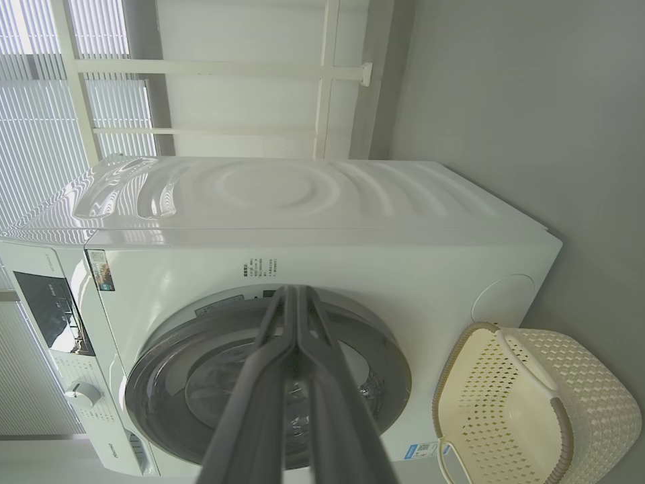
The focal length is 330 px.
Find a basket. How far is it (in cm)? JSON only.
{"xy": [529, 409], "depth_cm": 59.3}
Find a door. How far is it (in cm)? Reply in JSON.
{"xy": [382, 356], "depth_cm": 51.4}
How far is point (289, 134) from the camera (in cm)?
136.0
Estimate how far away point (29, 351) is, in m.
2.03
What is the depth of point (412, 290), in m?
0.51
